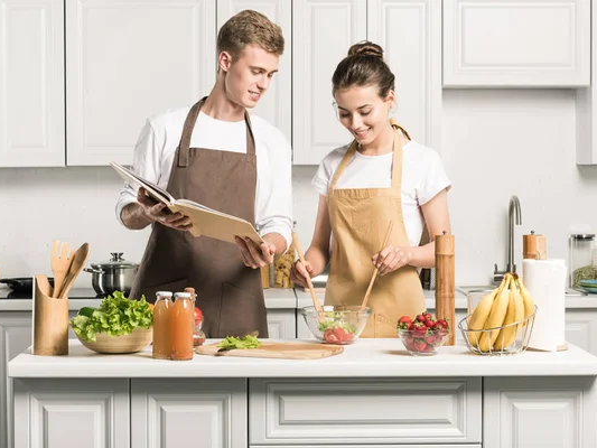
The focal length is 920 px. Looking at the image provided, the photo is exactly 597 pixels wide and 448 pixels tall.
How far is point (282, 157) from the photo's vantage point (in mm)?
3216

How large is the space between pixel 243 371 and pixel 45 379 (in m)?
0.53

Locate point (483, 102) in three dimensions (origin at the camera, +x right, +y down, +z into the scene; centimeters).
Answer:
(96, -63, 483)

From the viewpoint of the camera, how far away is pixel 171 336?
241cm

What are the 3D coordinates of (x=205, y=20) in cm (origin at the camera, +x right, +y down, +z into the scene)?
(-44, -95, 432)

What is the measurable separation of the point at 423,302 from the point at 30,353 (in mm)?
1301

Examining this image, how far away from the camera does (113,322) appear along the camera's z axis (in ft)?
8.01

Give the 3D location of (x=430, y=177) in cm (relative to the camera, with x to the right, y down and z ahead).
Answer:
(44, -15, 308)

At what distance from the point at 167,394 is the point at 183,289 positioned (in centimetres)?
72

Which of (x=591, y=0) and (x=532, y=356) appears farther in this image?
(x=591, y=0)

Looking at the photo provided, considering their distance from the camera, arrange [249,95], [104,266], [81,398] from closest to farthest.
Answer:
1. [81,398]
2. [249,95]
3. [104,266]

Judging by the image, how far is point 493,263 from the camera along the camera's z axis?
4.87 metres

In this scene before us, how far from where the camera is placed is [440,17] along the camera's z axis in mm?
4394

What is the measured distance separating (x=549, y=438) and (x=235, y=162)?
1348 millimetres

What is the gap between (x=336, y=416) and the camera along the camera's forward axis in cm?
244

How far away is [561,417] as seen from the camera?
2453mm

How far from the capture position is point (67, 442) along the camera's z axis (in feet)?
7.98

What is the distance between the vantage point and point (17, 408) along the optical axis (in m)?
2.41

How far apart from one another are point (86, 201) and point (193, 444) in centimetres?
256

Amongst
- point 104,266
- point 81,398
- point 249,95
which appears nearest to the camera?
point 81,398

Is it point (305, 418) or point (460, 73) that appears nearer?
point (305, 418)

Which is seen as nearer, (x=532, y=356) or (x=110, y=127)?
(x=532, y=356)

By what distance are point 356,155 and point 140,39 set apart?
1610mm
